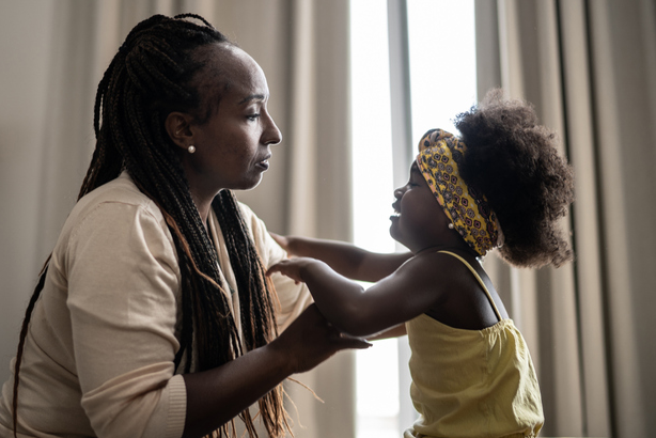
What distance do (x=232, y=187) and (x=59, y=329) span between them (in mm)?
417

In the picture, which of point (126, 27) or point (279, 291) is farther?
point (126, 27)

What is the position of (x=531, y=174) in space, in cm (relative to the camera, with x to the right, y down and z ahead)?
(42, -9, 111)

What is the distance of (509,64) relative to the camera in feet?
7.08

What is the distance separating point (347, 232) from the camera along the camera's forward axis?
2.21 m

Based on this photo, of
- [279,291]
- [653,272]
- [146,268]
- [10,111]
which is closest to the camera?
[146,268]

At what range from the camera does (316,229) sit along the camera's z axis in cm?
226

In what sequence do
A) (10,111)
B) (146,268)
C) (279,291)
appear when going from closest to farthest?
(146,268)
(279,291)
(10,111)

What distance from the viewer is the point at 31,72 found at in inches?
102

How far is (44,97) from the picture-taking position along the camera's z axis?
8.45 feet

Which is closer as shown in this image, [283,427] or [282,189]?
[283,427]

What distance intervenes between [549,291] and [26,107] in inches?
102

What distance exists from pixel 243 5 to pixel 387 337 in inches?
67.5

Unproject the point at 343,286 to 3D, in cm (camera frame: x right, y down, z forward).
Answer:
(3, 12, 96)

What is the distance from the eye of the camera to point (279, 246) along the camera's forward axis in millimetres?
1444

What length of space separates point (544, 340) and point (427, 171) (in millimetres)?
1311

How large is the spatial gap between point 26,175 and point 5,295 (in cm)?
59

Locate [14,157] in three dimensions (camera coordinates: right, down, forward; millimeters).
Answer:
(-1572, -308, 2561)

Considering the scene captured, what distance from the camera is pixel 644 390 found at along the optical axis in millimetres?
2055

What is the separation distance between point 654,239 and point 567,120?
1.86ft

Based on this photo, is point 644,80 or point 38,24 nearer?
point 644,80

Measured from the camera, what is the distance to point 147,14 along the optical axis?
239 cm

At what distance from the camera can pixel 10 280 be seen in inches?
98.8
